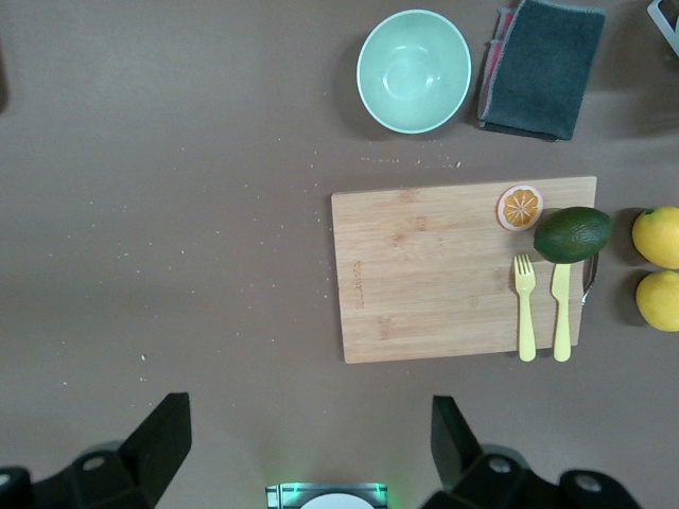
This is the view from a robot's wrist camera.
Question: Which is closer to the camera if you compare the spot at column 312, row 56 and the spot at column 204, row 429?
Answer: The spot at column 312, row 56.

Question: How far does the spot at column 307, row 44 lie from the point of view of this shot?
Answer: 18.3 inches.

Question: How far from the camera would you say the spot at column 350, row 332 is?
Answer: 22.0 inches.

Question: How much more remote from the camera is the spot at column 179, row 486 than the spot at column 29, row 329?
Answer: 3.4 inches.

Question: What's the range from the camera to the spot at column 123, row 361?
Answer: 23.1 inches.

